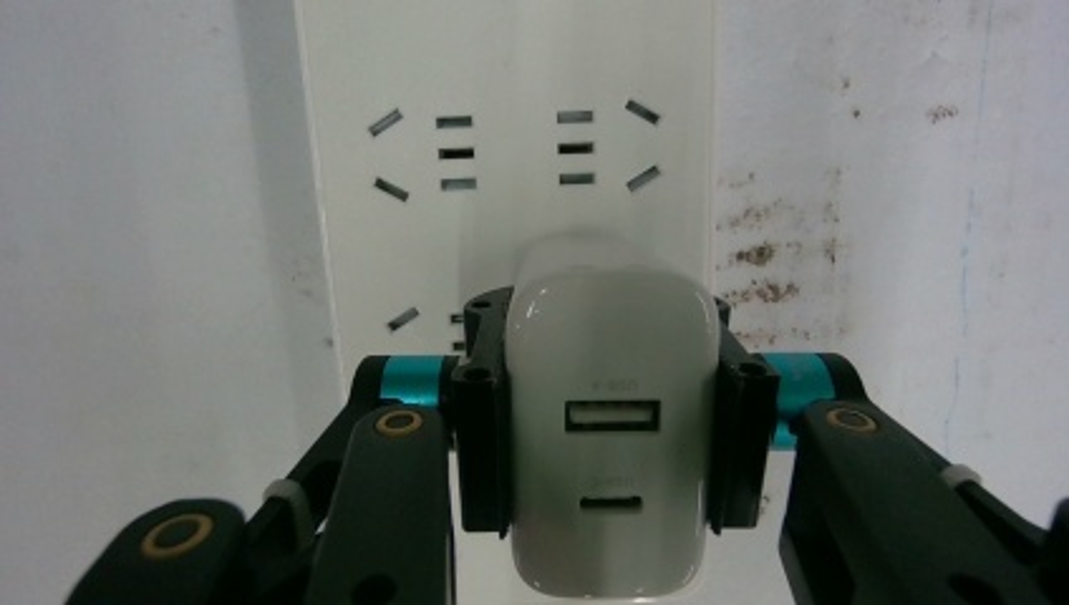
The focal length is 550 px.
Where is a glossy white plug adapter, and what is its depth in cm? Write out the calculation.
Position in the image: (613, 323)
Opposite edges: (513, 415), (709, 415)
Apparent size = 709 − 513 = 196 px
Real size ≈ 2.9 cm
Distance = focal length × real size / apparent size = 550 × 2.9 / 196 = 8.1 cm
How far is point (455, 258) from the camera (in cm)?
12.1
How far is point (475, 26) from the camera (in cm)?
11.1
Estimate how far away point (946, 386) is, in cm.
16.0
